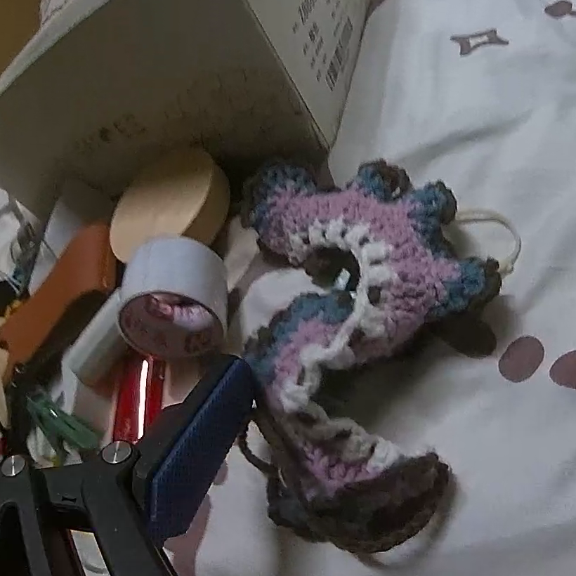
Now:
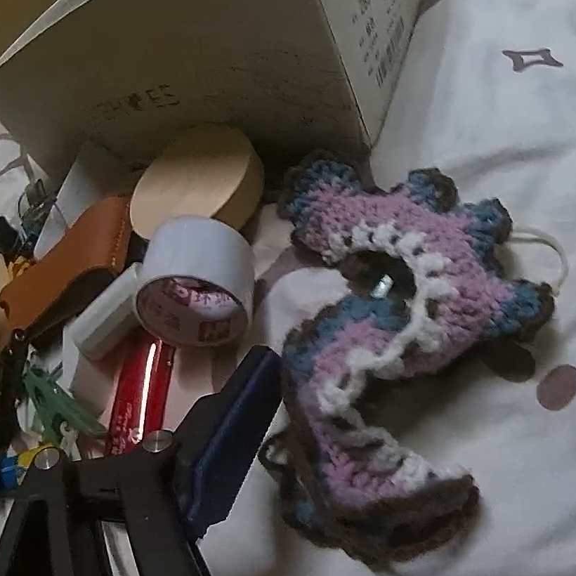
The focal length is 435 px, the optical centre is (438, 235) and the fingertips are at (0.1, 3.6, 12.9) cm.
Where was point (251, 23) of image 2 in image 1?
[198, 46]
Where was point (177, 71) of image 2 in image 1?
[140, 100]
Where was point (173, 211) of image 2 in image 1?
[148, 234]
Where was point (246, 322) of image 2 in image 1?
[221, 329]
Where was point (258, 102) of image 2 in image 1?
[217, 120]
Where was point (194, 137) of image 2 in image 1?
[163, 161]
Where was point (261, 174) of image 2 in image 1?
[227, 188]
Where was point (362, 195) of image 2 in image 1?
[316, 195]
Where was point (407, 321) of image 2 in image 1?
[350, 311]
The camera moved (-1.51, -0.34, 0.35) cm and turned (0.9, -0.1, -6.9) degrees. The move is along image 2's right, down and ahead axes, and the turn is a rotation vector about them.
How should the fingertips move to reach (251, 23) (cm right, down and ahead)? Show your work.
Same point in image 1: (198, 46)
Lens distortion: too large to triangulate
Estimated depth ≈ 13.9 cm
Right of the camera ≈ -7.0 cm
Down from the camera ≈ -8.0 cm
Offset = (right, down, depth) − fingertips = (-7.0, -8.0, 13.9) − (0.1, 3.6, 12.9) = (-7.1, -11.6, 1.0) cm
Is that point where the fingertips would close? no
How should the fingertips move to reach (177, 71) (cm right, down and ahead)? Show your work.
Same point in image 1: (140, 100)
Lens distortion: too large to triangulate
Estimated depth ≈ 15.8 cm
Right of the camera ≈ -11.6 cm
Down from the camera ≈ -7.3 cm
Offset = (right, down, depth) − fingertips = (-11.6, -7.3, 15.8) − (0.1, 3.6, 12.9) = (-11.7, -10.9, 2.9) cm
Is that point where the fingertips would close? no
